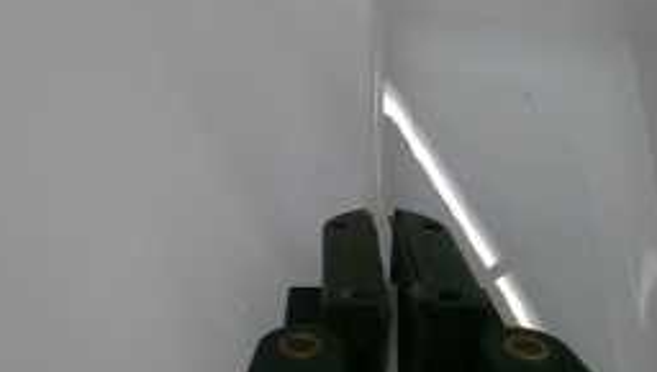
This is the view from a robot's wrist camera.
The spot at pixel 578,14 has a depth from the camera of 15.2 centimeters.
The distance from the camera to the box at 499,139 is 13.6 centimeters.
A string stretched from the spot at pixel 237,201 to the box at 499,139 would measure 6.4 centimeters.
Of the two, the spot at pixel 260,3 and the spot at pixel 288,260, the one nearest the camera is the spot at pixel 288,260.
From the lens, the spot at pixel 406,62 is about 13.9 centimeters away.
By my estimate, the spot at pixel 119,137 is 12.9 centimeters from the camera.
